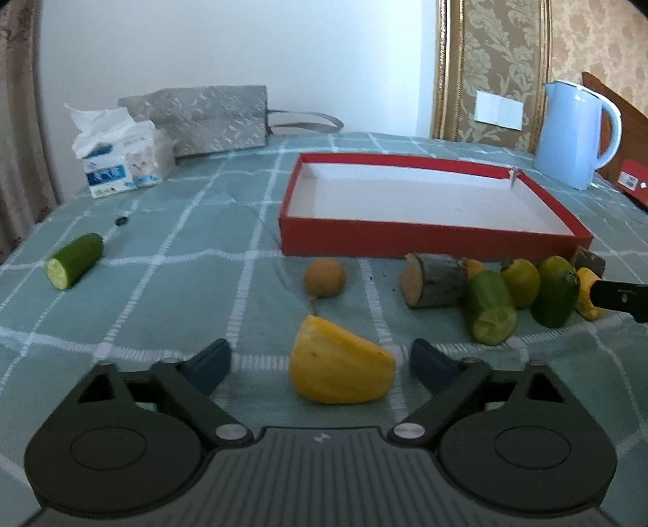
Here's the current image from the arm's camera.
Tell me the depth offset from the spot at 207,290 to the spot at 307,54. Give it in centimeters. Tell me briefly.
The spot at 307,54 is farther by 44.4 cm.
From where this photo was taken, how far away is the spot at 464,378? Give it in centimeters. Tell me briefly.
8.3 cm, roughly.
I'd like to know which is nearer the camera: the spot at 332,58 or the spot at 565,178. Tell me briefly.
The spot at 565,178 is closer.
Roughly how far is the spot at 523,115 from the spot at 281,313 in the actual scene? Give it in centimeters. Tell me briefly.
Best guess: 93.2 cm.
